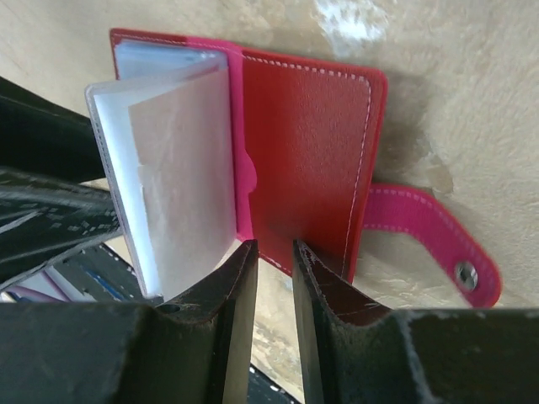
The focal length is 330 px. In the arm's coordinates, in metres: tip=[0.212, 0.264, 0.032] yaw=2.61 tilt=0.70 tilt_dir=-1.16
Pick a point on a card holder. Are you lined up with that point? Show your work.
Card holder: pixel (306, 115)
Where the gripper would land if lowered straight down: (285, 236)
Error right in the picture: about 0.011 m
Error up in the picture: about 0.059 m
Picture right, in the arm's axes = (cos(yaw), sin(yaw)) = (cos(2.61), sin(2.61)) = (-0.862, 0.507)
Picture up, in the arm's axes = (-sin(yaw), cos(yaw)) = (-0.507, -0.862)
Move = error right * picture right + error up * picture up = 0.011 * (-0.862, 0.507) + 0.059 * (-0.507, -0.862) = (-0.039, -0.045) m
Target = tip + move = (0.212, 0.264) + (-0.039, -0.045) = (0.173, 0.219) m
Distance to move = sqrt((-0.039)^2 + (-0.045)^2) = 0.060 m
Lined up (within 0.02 m)? 0.060 >= 0.02, so no
